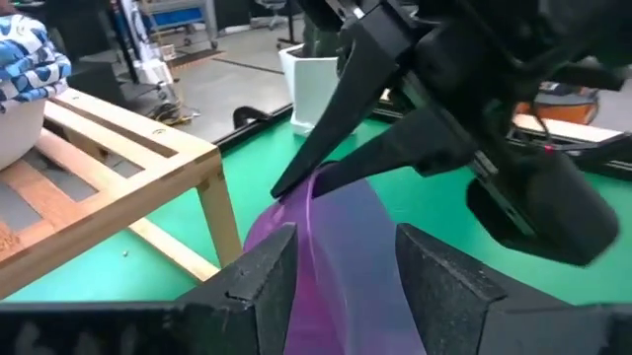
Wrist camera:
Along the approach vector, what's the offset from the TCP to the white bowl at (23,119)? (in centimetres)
8.7

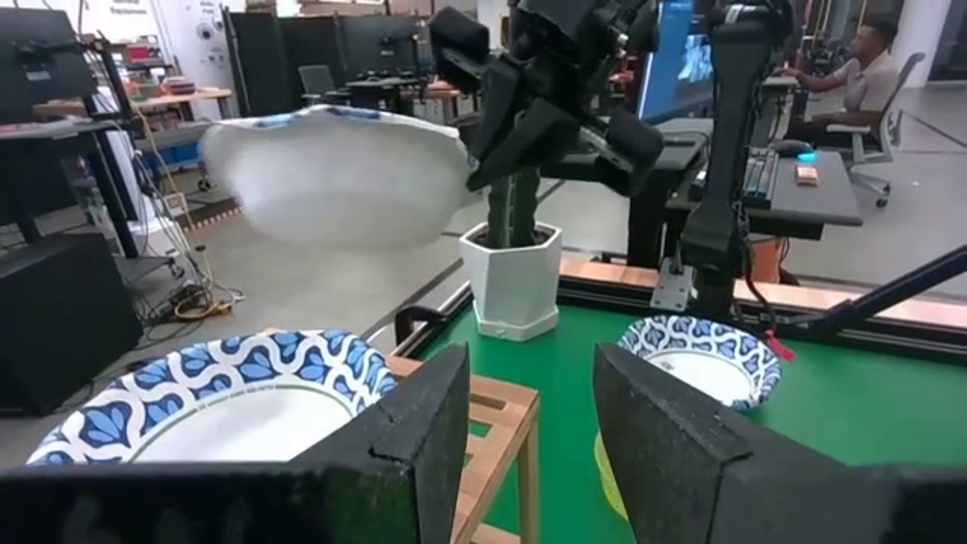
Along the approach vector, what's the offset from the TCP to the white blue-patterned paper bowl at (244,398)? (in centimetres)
18.8

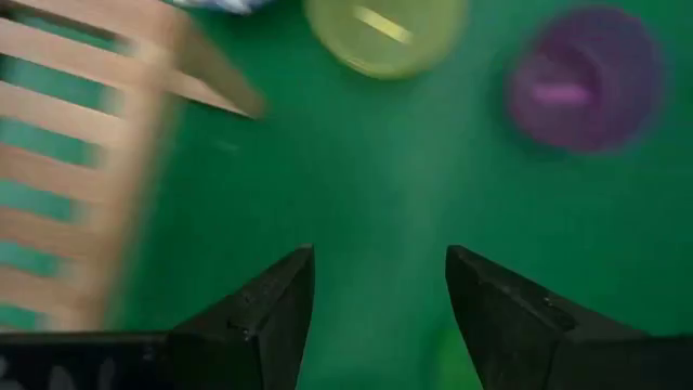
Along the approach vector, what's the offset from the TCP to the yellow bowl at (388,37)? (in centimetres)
24.3

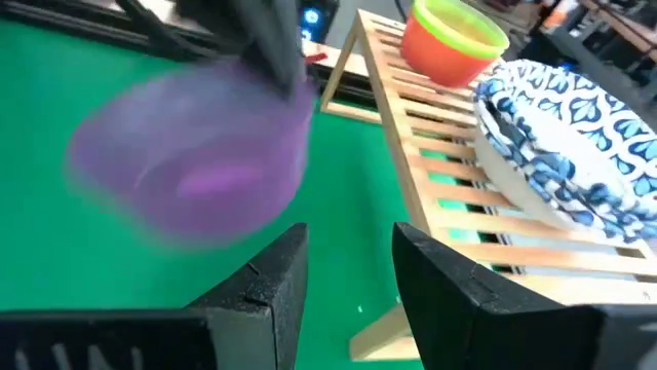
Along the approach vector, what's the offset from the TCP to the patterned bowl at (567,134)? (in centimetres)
22.4

